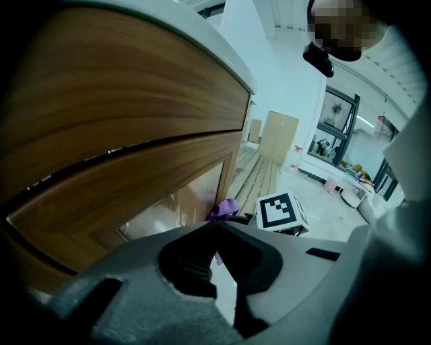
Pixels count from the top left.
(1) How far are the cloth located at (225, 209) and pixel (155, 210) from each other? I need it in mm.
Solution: 195 mm
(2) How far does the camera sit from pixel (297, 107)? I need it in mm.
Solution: 1453 mm
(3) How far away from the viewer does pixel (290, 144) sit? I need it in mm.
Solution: 1706 mm
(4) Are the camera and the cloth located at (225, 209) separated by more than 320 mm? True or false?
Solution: false
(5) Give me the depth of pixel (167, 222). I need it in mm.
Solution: 108 mm
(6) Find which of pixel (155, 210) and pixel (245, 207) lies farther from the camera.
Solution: pixel (245, 207)
